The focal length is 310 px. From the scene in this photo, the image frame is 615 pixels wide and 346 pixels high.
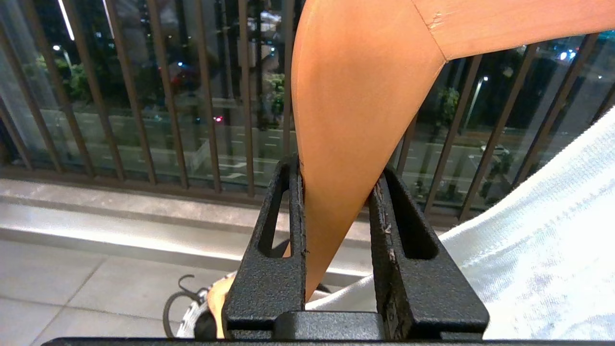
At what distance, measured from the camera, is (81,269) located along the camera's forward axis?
121.6 centimetres

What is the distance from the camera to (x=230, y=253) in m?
1.209

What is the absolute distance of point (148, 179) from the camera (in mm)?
1178

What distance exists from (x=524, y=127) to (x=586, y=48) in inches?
9.10

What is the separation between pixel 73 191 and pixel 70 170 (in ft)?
0.271

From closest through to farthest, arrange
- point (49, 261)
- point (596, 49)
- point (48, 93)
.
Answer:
point (596, 49) → point (48, 93) → point (49, 261)

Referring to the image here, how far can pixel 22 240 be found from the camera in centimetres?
130.4

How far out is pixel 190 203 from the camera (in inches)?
45.97

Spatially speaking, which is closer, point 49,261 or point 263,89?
point 263,89

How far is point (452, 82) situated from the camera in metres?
0.866

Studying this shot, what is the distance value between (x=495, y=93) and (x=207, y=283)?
3.825ft

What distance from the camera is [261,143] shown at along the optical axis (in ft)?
3.462

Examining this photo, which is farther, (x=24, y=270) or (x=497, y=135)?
(x=24, y=270)

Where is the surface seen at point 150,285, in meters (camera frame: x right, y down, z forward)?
(-0.612, 0.420, 1.178)

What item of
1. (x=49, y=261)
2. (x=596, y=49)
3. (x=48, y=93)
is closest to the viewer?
(x=596, y=49)

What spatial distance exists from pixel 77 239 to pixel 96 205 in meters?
0.258

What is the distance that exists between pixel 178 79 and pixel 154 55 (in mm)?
90

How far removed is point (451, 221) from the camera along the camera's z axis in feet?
3.533

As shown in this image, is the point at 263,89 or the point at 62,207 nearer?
the point at 263,89

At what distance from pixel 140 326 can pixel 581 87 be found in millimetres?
1527

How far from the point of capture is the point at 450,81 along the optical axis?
0.865 meters

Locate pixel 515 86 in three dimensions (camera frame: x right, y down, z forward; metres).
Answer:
(0.557, -0.242, 0.844)

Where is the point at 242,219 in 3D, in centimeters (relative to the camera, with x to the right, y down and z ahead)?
(-24.6, 15.9, 111.6)
